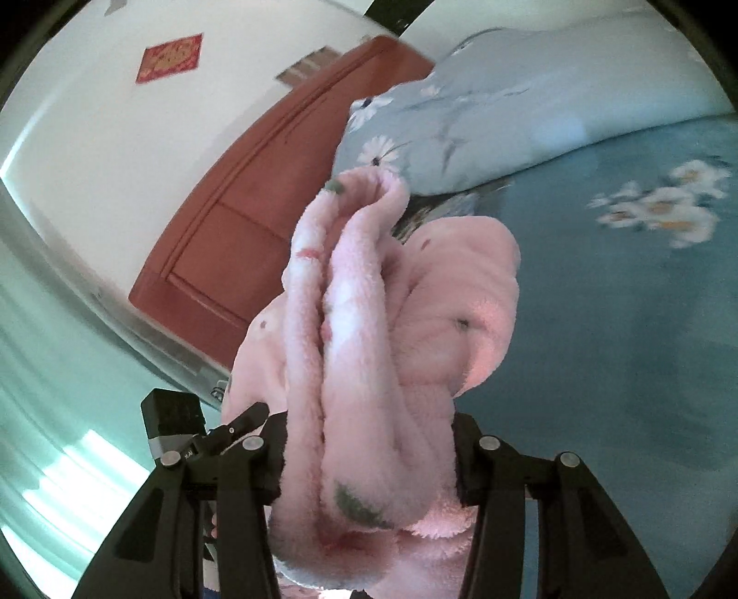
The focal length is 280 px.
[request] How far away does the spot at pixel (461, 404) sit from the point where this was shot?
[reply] 29.8 centimetres
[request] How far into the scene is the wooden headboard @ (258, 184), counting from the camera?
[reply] 77.7 centimetres
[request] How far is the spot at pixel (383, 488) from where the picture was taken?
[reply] 6.3 centimetres
